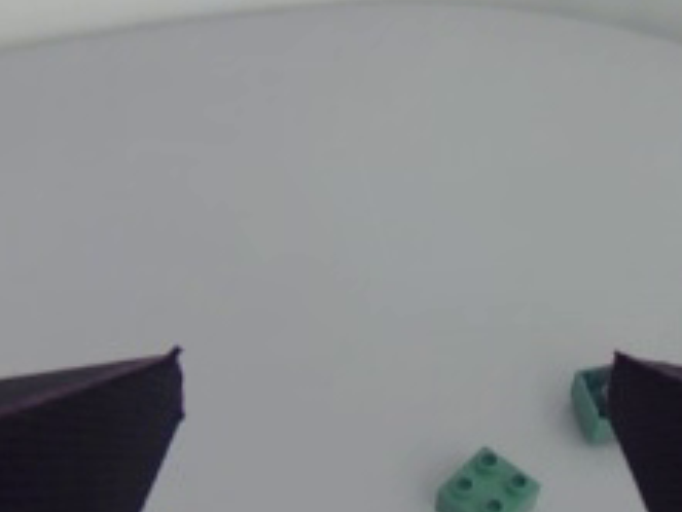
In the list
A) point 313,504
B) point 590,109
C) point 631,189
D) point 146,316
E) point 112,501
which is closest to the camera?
point 112,501

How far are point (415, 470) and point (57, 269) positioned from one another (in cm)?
25.5

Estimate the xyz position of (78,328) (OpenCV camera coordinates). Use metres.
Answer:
(-0.151, 0.043, 0.383)

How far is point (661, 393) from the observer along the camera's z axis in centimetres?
8.6

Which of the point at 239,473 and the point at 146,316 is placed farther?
the point at 146,316

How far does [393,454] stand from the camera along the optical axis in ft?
1.036

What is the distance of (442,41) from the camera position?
2.057 ft

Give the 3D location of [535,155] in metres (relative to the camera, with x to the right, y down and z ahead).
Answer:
(0.138, -0.071, 0.484)

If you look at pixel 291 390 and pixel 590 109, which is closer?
pixel 291 390

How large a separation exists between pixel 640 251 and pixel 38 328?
36.4cm

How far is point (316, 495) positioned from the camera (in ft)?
0.994

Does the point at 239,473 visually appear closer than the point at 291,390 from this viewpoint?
Yes

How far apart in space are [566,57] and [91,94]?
430mm

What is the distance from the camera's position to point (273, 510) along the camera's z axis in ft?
0.975

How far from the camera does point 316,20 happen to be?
2.217 ft

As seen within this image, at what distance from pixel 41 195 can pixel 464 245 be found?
0.986 feet

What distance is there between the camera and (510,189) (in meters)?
0.458

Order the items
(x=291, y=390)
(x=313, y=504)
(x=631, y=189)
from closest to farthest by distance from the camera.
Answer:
(x=313, y=504) < (x=291, y=390) < (x=631, y=189)

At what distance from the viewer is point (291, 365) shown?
0.359 meters

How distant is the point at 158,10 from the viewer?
69.1 centimetres

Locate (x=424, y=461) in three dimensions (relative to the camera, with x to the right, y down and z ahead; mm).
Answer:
(37, 95, 313)

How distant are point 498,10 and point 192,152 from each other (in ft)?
1.202

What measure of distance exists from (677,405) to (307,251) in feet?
1.141
